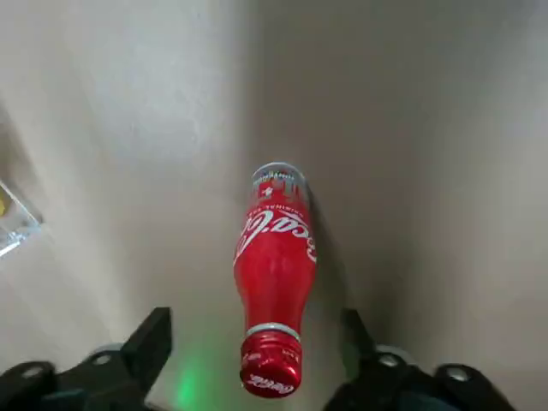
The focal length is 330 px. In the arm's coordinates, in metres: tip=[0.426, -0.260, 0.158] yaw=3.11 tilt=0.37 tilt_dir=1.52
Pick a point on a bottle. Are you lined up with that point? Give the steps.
Bottle: pixel (274, 266)
Spot straight below the gripper: (261, 282)
Error right in the picture ≈ 0.007 m
Error up in the picture ≈ 0.002 m
Picture right, in the arm's axes = (cos(yaw), sin(yaw)) = (cos(3.11), sin(3.11)) = (-1.000, 0.032)
Picture up, in the arm's axes = (-sin(yaw), cos(yaw)) = (-0.032, -1.000)
Move = error right * picture right + error up * picture up = 0.007 * (-1.000, 0.032) + 0.002 * (-0.032, -1.000) = (-0.007, -0.002) m
New position = tip + move = (0.426, -0.260) + (-0.007, -0.002) = (0.419, -0.262) m
Distance to move = sqrt((-0.007)^2 + (-0.002)^2) = 0.007 m
Lined up (within 0.02 m)? 0.007 < 0.02, so yes
